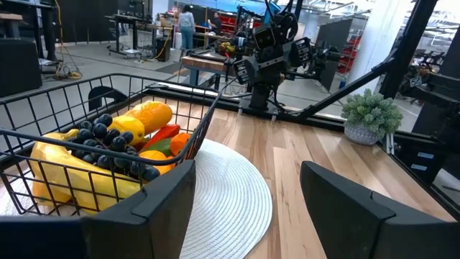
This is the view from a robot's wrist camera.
Check whether the red chili at (168, 132) sits less than 8 in away from the jaw tips. (yes/no)
No
